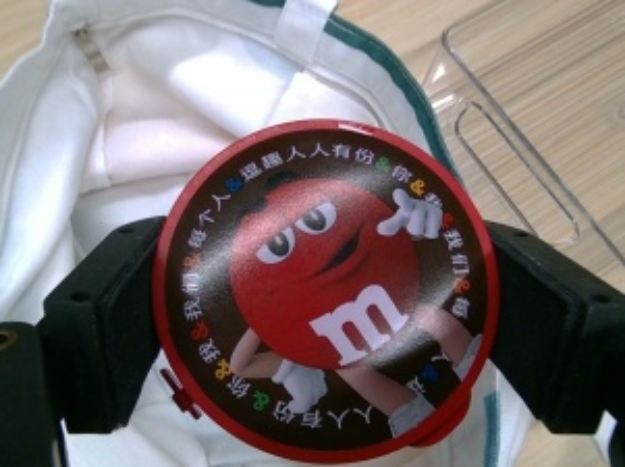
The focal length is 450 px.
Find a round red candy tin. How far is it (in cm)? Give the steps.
Position in the image: (327, 297)
Endpoints: (154, 291), (497, 291)
Span in pixels = 497 - 154 = 343 px
Actual span ~ 6.5 cm
Depth = focal length * actual span / span in pixels = 450 * 6.5 / 343 = 8.5 cm
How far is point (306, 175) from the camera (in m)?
0.086
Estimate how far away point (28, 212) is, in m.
0.221
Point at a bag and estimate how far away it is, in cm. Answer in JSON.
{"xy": [154, 77], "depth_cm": 26.6}
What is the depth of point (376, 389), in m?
0.081
